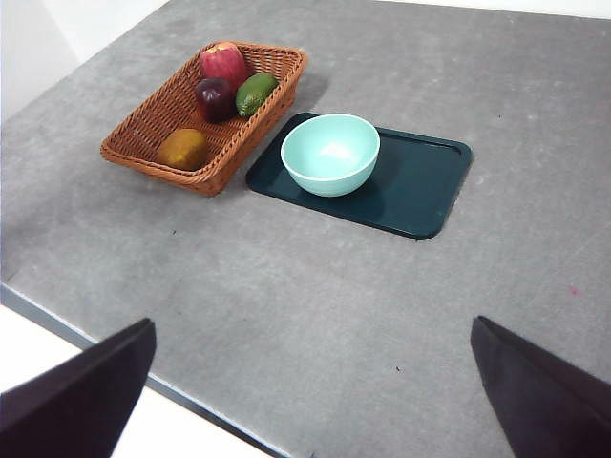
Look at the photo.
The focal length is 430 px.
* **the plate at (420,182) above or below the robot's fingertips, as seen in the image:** above
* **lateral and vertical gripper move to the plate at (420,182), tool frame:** 13 centimeters right / 7 centimeters down
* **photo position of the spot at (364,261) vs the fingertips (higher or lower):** higher
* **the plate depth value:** 54 centimeters
